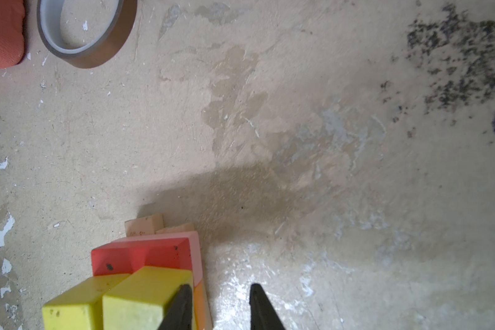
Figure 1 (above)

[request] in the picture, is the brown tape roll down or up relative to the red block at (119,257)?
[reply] up
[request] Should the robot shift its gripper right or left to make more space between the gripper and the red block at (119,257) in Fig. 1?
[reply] right
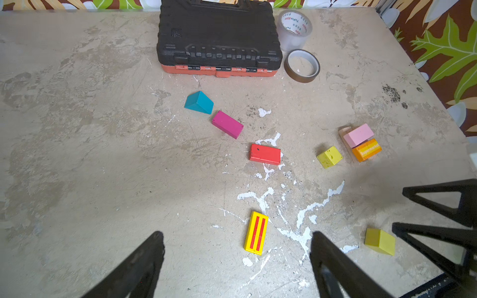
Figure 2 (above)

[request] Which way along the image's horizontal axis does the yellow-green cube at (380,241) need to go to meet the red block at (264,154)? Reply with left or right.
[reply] left
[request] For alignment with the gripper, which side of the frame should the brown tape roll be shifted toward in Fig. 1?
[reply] right
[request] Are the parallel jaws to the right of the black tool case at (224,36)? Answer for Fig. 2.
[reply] yep
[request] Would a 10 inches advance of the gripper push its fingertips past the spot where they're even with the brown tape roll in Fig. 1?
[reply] yep
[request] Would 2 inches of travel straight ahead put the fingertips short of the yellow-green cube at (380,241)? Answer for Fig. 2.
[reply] yep
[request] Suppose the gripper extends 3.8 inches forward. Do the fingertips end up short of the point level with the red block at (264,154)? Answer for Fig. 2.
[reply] yep
